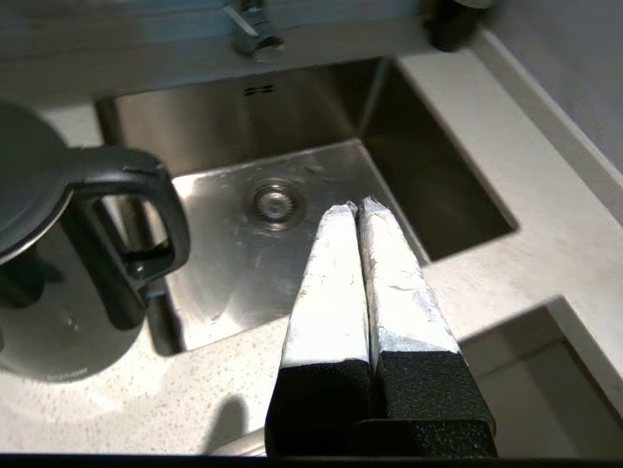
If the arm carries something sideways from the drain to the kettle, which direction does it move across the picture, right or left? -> left
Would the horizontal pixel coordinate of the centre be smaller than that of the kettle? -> no
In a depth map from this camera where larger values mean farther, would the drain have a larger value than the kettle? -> yes
